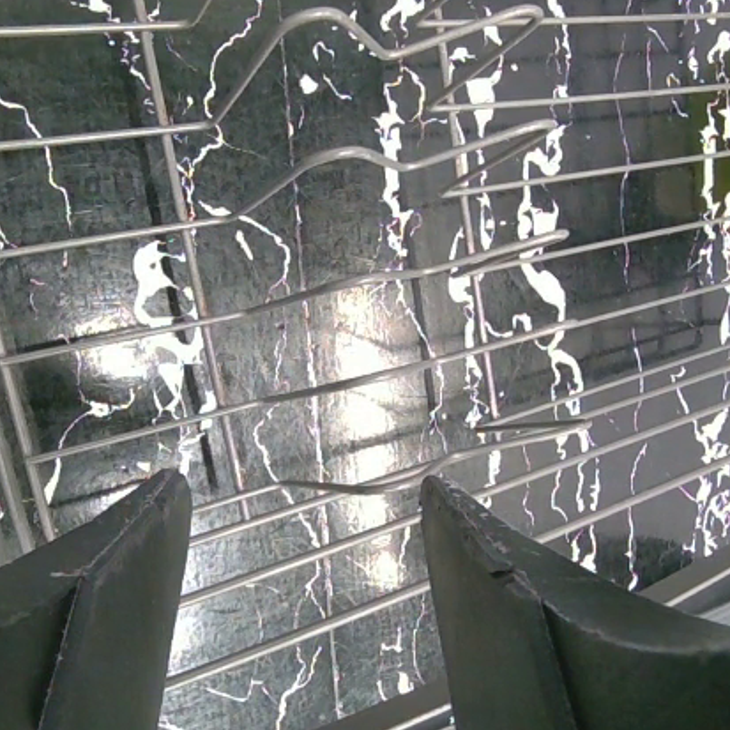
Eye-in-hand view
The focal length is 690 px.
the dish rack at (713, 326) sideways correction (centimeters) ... right 21.1
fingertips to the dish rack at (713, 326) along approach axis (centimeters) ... 18.6
